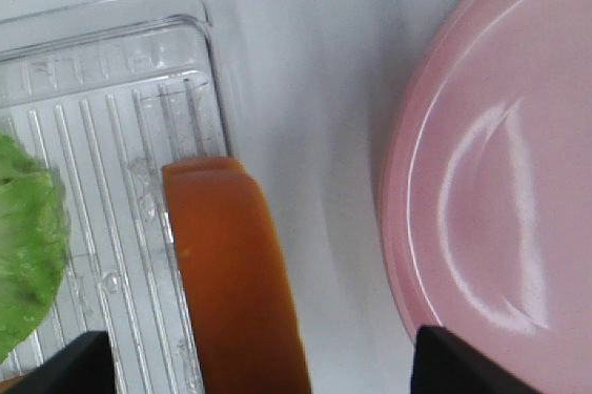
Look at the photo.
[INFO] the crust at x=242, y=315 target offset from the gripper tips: Left 0.00 meters; up 0.03 meters; back 0.03 meters.
